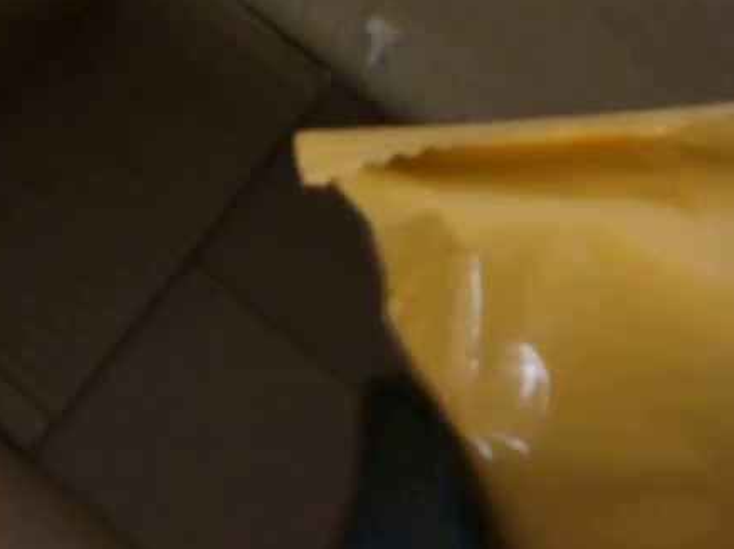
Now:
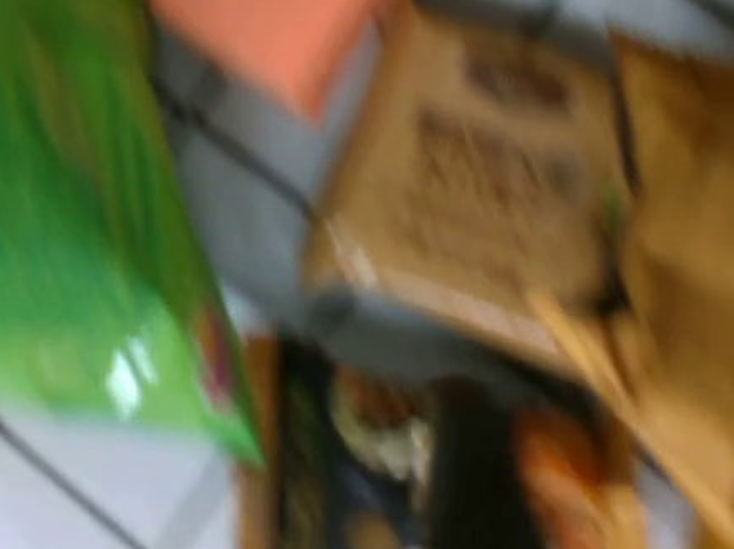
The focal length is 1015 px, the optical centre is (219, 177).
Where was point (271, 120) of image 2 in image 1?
out of view
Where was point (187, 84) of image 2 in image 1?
out of view
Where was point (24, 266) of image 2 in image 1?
out of view
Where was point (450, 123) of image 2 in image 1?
out of view
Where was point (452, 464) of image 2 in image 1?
on the gripper
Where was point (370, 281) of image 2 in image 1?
out of view
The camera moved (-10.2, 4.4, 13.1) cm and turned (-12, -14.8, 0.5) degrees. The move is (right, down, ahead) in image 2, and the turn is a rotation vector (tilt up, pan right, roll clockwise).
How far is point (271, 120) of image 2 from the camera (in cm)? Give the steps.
In image 1: out of view, so can't triangulate
Depth ≈ 22.1 cm
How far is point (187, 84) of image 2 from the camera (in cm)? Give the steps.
In image 1: out of view, so can't triangulate
Depth ≈ 22.5 cm
